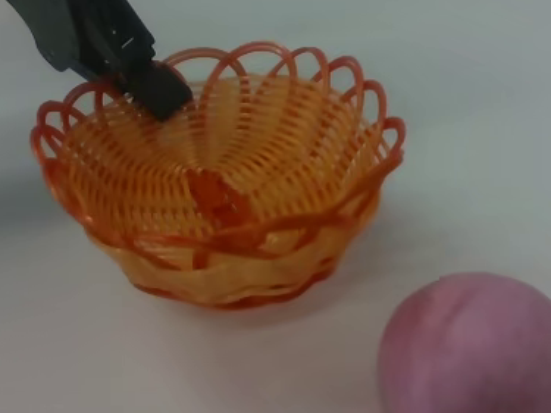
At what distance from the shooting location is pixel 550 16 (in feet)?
1.88

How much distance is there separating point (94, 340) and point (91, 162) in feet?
0.26

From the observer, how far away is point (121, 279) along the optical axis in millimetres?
356

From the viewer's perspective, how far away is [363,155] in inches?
14.20

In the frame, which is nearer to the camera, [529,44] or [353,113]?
[353,113]

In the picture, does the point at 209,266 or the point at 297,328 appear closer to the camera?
the point at 209,266

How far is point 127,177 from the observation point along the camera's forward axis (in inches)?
14.88

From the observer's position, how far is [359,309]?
0.34m

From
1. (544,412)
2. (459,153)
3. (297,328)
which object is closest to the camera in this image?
(544,412)

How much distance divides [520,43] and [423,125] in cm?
12.3

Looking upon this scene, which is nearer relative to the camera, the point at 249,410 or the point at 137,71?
the point at 249,410

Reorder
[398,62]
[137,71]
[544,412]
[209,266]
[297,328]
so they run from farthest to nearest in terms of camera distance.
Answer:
[398,62], [137,71], [297,328], [209,266], [544,412]

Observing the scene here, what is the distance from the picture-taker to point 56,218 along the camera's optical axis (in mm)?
395

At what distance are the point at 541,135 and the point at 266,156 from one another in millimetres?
146

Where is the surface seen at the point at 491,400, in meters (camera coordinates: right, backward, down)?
(0.059, -0.247, 0.053)

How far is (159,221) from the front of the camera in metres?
0.37

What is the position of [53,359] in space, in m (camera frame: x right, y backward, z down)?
(-0.079, -0.319, 0.054)

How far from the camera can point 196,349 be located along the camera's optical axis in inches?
12.64

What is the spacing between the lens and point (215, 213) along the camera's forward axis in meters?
0.38

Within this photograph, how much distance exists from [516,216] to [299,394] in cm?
13.9

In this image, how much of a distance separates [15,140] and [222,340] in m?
0.19

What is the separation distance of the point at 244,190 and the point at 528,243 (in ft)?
0.39

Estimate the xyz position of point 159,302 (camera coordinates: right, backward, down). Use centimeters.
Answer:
(-4.5, -34.4, 3.7)
